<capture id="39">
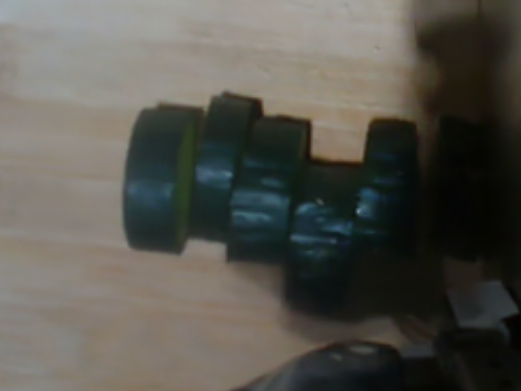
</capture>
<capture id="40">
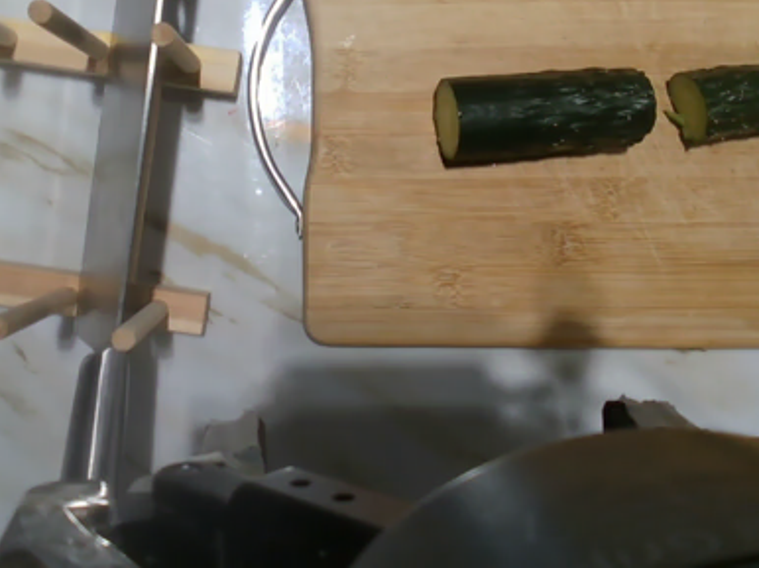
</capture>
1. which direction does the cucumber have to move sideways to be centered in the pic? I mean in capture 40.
Left.
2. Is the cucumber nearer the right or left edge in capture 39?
Left.
